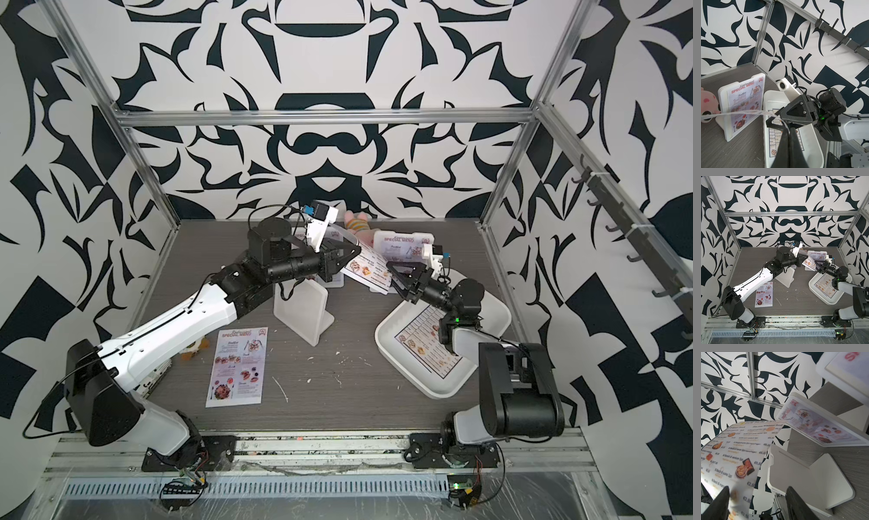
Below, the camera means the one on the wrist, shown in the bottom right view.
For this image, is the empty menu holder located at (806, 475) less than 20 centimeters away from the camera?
No.
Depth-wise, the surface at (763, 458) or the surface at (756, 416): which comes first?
The surface at (763, 458).
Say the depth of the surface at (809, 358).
47.0 centimeters.
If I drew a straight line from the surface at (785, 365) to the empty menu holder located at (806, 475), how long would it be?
50.6 centimeters.
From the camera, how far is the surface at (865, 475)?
27.3 centimeters.
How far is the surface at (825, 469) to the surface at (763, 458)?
32.5 centimeters.
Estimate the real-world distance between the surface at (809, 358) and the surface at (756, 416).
55.8 centimeters.
